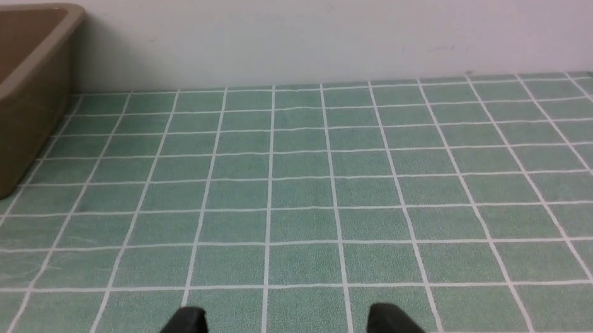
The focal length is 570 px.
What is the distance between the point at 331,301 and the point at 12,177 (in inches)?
10.31

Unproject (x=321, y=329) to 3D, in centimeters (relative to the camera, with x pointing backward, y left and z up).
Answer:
(-31.0, -1.4, -8.9)

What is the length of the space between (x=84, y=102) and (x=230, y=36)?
16.0 centimetres

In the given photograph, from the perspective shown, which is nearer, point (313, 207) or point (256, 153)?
point (313, 207)

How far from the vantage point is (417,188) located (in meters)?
0.426

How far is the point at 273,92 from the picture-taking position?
1.884 feet

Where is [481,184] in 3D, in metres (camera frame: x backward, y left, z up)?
(-0.430, -0.136, -0.014)

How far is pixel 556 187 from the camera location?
425 millimetres

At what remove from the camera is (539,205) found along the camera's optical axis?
0.407 meters

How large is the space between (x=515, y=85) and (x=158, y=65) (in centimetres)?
35.0

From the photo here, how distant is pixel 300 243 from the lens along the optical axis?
0.374m

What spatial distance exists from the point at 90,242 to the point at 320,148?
200mm

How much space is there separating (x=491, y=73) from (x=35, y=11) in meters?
0.442

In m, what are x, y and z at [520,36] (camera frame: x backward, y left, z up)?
(-0.575, -0.215, 0.125)

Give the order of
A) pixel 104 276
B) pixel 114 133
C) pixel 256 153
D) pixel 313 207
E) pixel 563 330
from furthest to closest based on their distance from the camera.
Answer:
pixel 114 133 > pixel 256 153 > pixel 313 207 > pixel 104 276 > pixel 563 330

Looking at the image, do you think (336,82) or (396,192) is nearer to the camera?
(396,192)

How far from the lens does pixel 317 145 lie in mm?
485

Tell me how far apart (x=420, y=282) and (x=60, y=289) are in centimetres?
21.7

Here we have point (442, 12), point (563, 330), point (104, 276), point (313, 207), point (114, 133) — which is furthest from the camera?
point (442, 12)

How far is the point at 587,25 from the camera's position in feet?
1.876

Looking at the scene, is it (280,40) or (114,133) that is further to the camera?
(280,40)

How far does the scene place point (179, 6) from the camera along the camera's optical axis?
0.544m

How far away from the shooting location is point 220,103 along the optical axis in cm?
55.8
